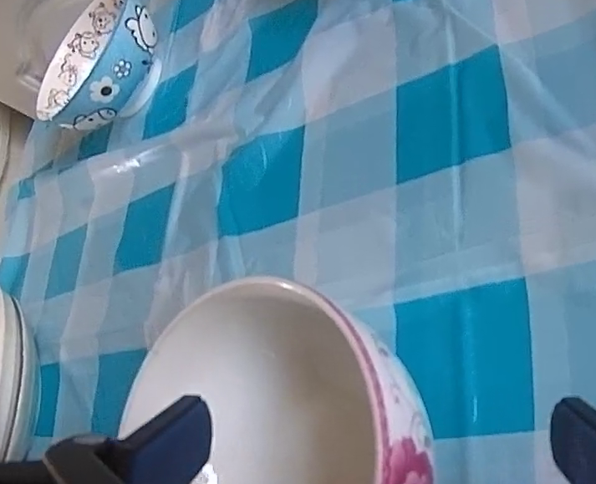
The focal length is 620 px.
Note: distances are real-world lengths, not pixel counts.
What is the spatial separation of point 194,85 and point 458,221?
24.8 centimetres

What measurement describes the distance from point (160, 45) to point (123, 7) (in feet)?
0.270

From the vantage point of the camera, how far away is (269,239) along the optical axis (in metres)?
0.309

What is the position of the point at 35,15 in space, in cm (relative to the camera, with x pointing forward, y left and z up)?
(63.6, 30.5, 25.5)

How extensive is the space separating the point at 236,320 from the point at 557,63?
161mm

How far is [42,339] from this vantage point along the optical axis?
0.455 metres

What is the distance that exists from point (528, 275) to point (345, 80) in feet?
0.503

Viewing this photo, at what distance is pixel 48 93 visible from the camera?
48.1 centimetres

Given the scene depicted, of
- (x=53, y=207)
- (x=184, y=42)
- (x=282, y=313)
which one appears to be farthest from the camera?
(x=53, y=207)

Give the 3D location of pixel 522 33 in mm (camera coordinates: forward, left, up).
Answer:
(248, -95, 92)

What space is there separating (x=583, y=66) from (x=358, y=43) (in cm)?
13.1

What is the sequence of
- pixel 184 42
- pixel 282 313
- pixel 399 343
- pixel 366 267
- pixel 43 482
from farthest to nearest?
pixel 184 42, pixel 366 267, pixel 399 343, pixel 282 313, pixel 43 482

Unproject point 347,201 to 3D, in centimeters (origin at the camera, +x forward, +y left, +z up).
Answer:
(28.3, -2.2, 1.9)

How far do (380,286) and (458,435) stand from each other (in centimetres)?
7.2

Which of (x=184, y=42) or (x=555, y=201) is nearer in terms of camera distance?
(x=555, y=201)

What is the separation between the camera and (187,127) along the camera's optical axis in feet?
1.290

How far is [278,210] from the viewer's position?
31.2 cm

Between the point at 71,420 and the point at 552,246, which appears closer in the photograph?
the point at 552,246

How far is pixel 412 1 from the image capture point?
0.303 meters

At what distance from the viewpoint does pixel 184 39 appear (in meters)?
0.466

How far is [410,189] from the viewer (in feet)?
0.854

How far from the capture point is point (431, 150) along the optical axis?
259 mm

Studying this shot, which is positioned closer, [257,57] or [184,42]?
[257,57]
